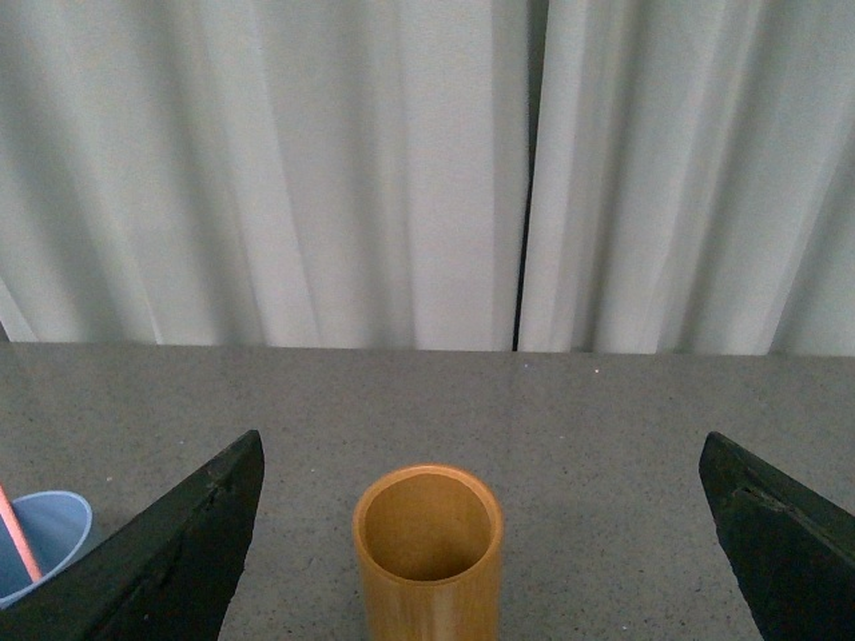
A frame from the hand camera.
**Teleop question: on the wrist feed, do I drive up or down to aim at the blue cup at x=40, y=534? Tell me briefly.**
The gripper should go down.

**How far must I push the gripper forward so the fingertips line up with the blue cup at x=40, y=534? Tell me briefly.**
14.7 cm ahead.

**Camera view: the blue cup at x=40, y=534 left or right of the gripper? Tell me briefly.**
Going by the photo, left.

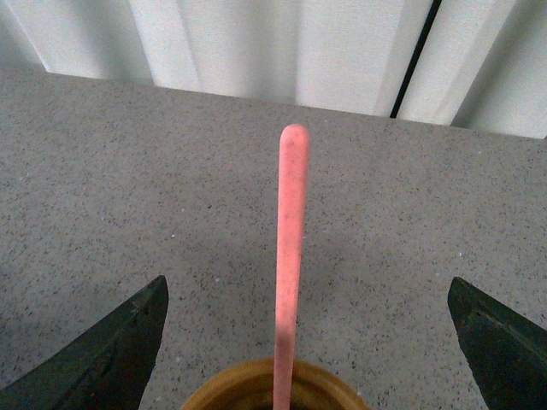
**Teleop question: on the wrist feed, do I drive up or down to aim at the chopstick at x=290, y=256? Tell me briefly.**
The gripper should go up.

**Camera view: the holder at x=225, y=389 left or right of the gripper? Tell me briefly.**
Going by the photo, left.

